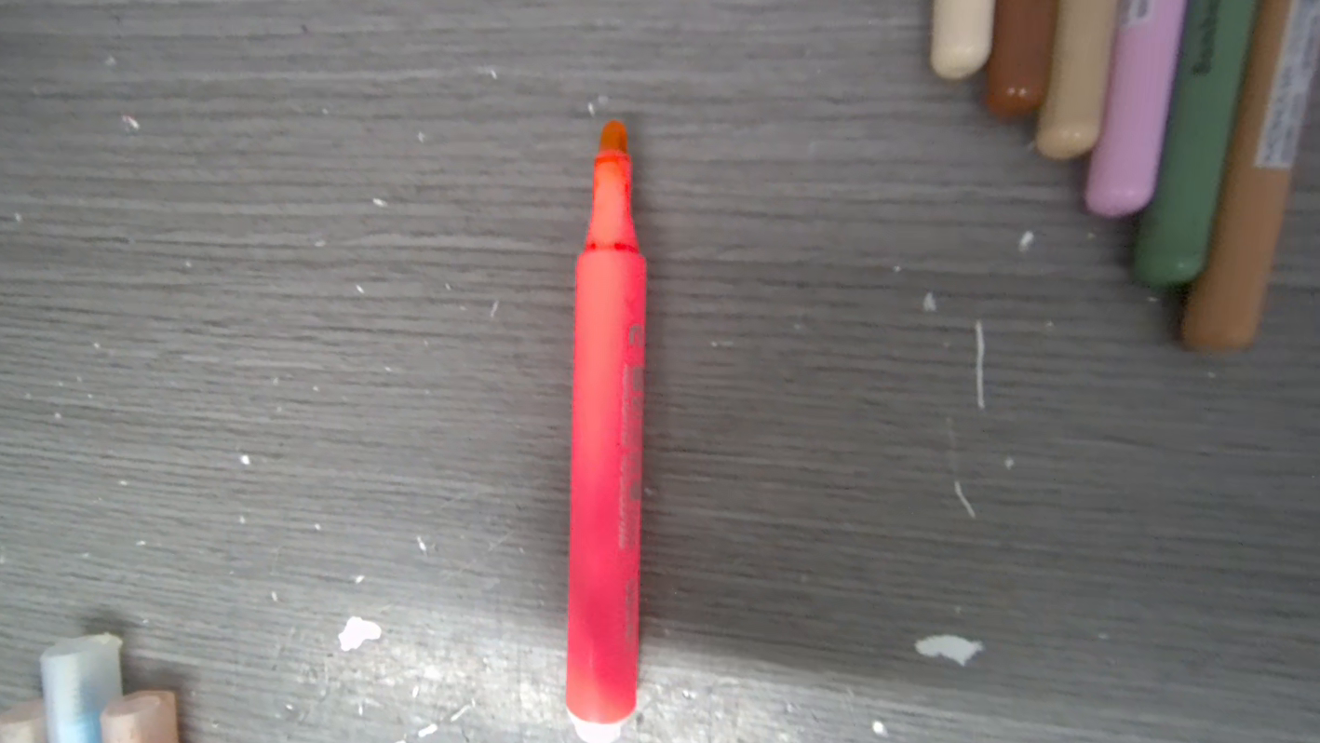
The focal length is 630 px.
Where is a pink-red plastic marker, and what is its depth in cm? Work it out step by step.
Pixel: (613, 269)
Edges: (573, 432), (641, 433)
Size in pixels = √((641 − 573)² + (433 − 432)²) = 68 px
Physical size ≈ 1.4 cm
Distance from the camera = focal length × physical size / size in pixels = 630 × 1.4 / 68 = 13.0 cm
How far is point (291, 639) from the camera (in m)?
0.16
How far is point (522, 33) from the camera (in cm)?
14.0
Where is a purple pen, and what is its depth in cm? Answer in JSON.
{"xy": [1135, 52], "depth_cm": 11.2}
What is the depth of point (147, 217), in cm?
15.9
